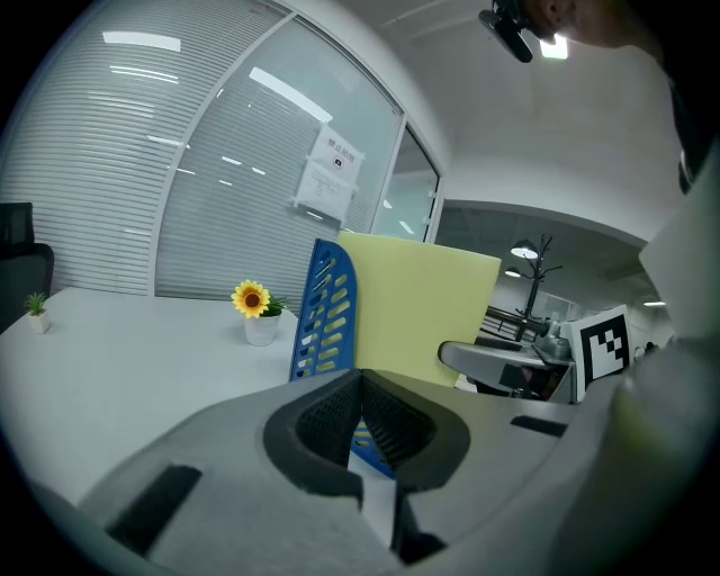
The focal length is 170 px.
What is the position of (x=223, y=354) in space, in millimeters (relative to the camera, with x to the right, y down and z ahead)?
(-341, 170, 338)

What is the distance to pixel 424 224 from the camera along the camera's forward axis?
1802 millimetres

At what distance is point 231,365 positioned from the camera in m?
0.32

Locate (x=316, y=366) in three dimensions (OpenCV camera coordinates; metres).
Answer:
(-0.071, 0.130, 0.258)

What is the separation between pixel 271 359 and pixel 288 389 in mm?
400

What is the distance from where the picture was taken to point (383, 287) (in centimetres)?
21.4

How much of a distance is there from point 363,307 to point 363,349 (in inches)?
2.25

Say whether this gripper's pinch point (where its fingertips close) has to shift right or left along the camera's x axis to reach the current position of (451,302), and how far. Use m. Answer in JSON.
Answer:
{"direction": "right", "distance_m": 0.091}

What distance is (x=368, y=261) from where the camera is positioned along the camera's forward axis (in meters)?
0.23

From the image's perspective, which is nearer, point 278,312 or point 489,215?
point 278,312

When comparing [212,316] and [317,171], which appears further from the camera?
[317,171]

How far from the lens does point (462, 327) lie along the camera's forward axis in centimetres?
16.0

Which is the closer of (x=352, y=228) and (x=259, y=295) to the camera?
(x=259, y=295)

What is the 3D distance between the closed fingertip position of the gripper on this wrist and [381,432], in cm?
4.4

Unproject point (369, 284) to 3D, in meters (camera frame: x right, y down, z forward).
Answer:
(0.013, -0.004, 0.226)

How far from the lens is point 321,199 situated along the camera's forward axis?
815 millimetres

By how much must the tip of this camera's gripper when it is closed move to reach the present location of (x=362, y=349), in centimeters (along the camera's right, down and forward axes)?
(-0.4, 3.2, 11.3)

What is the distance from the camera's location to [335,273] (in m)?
0.24

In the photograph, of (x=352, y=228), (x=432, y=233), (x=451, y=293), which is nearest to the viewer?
(x=451, y=293)

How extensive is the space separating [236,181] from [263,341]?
2.115 feet

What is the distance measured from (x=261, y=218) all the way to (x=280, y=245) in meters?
0.16

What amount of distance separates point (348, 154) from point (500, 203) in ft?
5.84

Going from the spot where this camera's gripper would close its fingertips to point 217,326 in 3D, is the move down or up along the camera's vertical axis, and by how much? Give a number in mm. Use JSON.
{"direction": "down", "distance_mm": 73}

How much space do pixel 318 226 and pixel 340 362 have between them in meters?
0.81

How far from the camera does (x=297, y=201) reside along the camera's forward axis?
0.74m

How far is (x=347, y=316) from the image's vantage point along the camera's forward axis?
8.97 inches

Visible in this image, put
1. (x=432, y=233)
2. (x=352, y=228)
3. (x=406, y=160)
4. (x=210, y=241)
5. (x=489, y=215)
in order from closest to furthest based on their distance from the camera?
1. (x=210, y=241)
2. (x=352, y=228)
3. (x=406, y=160)
4. (x=432, y=233)
5. (x=489, y=215)
